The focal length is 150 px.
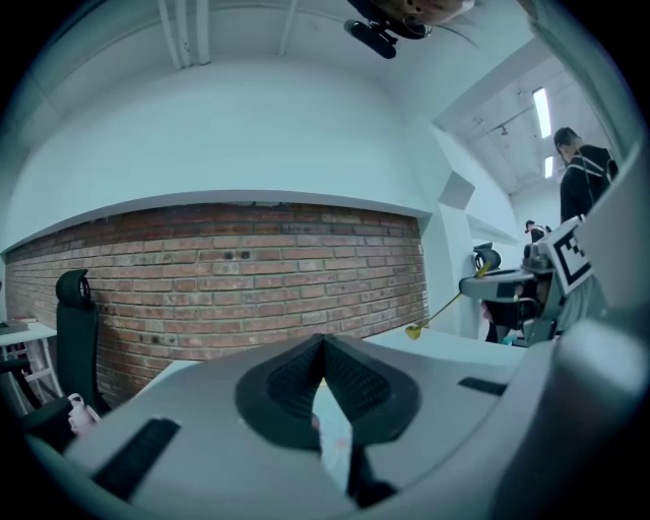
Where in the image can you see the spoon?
(439, 309)

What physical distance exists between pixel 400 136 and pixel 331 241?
3.262ft

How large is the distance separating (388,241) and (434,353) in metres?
0.612

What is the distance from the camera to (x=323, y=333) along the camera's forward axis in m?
0.649

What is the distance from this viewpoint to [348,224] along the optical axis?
30.56 inches

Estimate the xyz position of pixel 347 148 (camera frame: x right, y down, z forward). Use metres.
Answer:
(0.120, -0.576, 0.685)

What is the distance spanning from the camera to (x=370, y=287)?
76.3cm

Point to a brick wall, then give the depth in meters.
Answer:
(254, 263), 0.603 meters

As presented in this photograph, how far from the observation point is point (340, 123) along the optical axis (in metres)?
0.707

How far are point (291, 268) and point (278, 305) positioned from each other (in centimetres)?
16.5

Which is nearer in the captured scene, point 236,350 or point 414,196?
point 236,350

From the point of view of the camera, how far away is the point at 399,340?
0.620 meters

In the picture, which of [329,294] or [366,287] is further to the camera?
[366,287]

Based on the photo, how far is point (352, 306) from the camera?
0.716 metres

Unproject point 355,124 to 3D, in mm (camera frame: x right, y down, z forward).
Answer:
(192, -832, 747)

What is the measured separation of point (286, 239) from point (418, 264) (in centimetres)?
83.2

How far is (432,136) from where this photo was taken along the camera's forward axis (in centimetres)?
71.3

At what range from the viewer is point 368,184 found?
0.686 m
